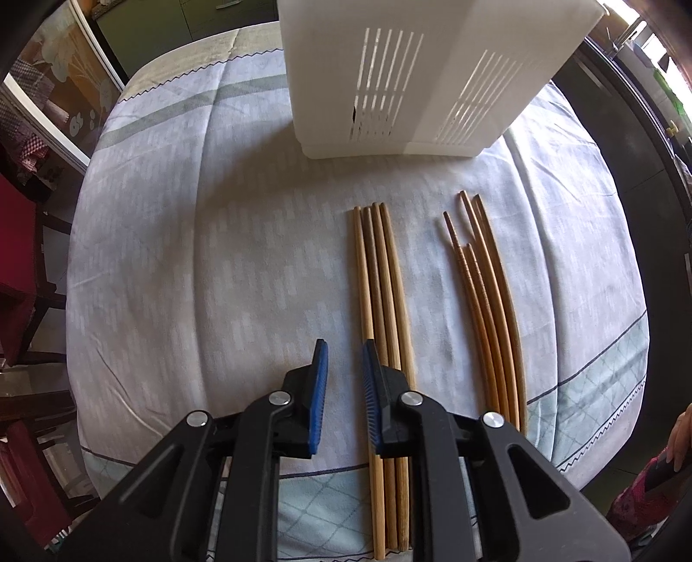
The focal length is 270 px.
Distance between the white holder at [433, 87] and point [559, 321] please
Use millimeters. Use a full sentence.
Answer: A straight line from the white holder at [433, 87] to point [559, 321] would be 178 mm long.
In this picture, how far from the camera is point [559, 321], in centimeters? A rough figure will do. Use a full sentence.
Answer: Point [559, 321] has a depth from the camera of 15 cm.
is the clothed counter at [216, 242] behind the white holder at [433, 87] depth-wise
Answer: yes
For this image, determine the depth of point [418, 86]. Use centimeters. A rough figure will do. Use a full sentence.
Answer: The camera sees point [418, 86] at a depth of 10 cm.
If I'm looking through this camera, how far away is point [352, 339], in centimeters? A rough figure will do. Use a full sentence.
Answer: The distance between the lens and point [352, 339] is 14 cm.
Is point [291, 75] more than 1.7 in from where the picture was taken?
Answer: yes
